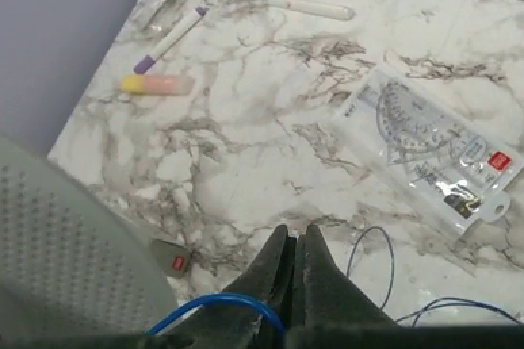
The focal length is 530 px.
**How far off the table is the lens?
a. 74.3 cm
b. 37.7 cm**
b

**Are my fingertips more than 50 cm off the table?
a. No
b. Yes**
a

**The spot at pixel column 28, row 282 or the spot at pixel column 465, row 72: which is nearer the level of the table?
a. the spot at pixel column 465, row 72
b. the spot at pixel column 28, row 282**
a

